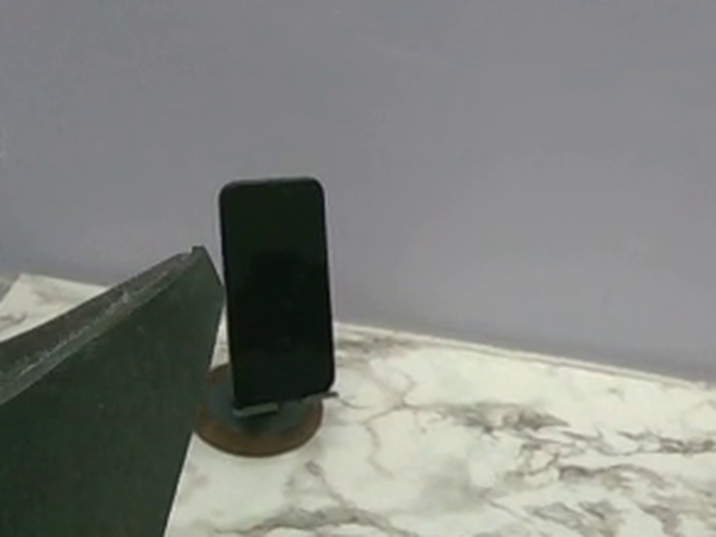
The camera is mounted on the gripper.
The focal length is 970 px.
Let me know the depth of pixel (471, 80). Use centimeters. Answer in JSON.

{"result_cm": 70.5}

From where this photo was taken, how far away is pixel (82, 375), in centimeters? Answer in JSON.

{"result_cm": 11.5}

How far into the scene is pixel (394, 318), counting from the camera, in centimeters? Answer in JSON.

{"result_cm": 82.6}

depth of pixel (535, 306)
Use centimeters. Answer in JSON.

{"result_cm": 80.8}

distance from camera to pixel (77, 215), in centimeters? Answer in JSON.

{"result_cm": 79.8}

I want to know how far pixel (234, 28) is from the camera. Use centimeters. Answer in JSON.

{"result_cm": 70.3}

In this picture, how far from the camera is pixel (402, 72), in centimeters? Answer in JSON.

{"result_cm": 70.7}

